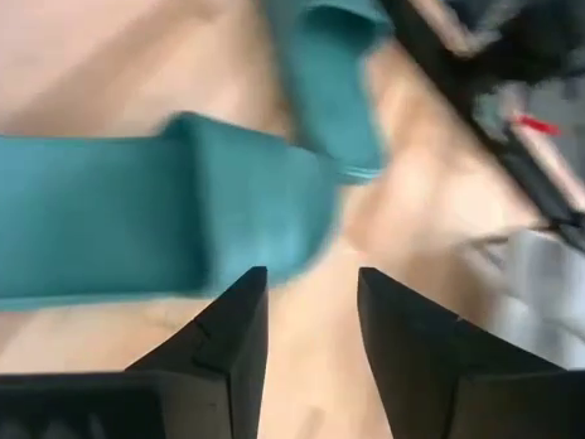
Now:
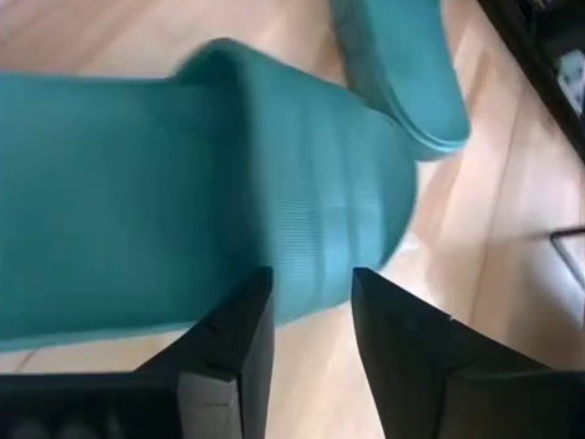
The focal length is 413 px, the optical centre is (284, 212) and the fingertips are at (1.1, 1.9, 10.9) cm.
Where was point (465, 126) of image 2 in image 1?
[385, 158]
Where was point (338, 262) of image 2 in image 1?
[267, 256]
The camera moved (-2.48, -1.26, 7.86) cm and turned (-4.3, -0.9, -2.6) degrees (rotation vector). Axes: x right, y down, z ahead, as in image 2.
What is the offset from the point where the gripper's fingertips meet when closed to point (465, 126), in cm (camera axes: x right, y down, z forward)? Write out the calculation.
In image 1: (385, 158)
Lens distortion: small
Corrected for the turn = (385, 158) rotated by (4.3, 0.9, 2.6) degrees = (396, 131)
Disparity in x = 396 - 465 = -69 px
Pixels from centre = 396 - 284 = 112 px
Depth = (focal length * move right - pixels from centre * move ahead) / disparity = (413 * (-2.48) - 112 * 7.86) / (-69) = (-1024.24 - 880.32) / (-69) = -1904.56 / (-69) = 27.6 cm
Right of the camera: about 12.2 cm
Down from the camera: about -5.8 cm
From the fingertips = (right, down, depth) - fingertips = (12.2, -5.8, 27.6) - (1.1, 1.9, 10.9) = (11.1, -7.7, 16.7) cm
Is that point where the fingertips would close? no
